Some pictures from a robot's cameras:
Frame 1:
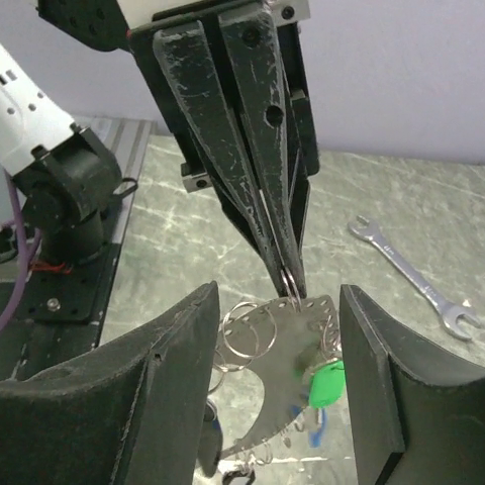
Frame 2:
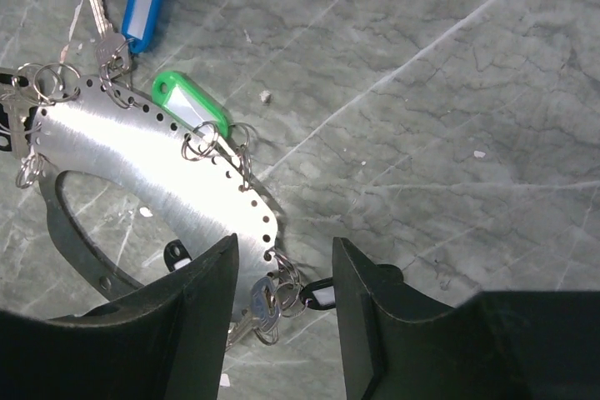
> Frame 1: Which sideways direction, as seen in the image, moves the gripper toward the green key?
right
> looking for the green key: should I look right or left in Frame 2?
left
